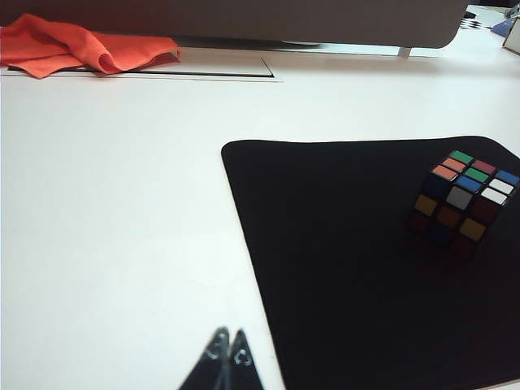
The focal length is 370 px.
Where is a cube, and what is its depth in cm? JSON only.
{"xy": [465, 192], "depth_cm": 28.0}
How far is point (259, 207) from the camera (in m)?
0.326
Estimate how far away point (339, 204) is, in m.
0.343
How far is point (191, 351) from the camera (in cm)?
21.8
